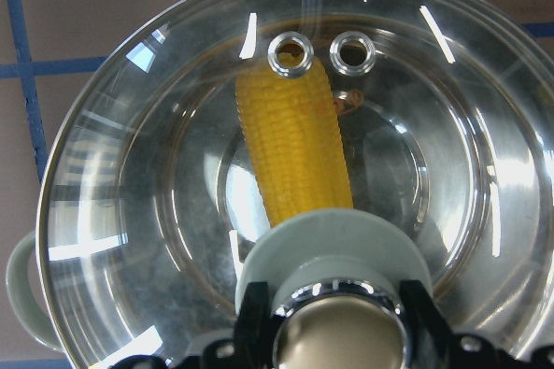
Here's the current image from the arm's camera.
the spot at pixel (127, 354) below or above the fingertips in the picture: below
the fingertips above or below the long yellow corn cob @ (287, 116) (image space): below
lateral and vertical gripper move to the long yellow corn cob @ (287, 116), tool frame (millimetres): left: 19, up: 68
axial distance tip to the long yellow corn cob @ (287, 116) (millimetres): 62
